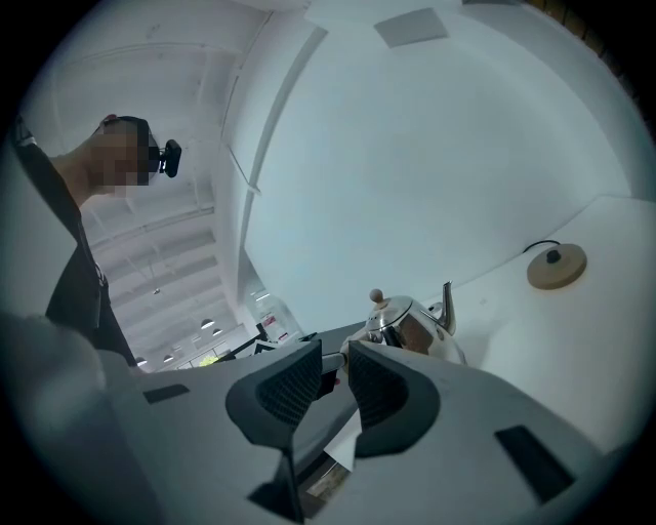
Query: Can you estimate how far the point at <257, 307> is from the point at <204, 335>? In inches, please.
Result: 191 in
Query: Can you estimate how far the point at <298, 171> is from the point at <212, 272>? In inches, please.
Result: 186 in
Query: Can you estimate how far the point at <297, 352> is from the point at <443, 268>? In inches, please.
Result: 24 in
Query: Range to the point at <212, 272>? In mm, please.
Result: 4076 mm
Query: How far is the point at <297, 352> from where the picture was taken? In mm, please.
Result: 89 mm
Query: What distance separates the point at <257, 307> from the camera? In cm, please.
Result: 143 cm
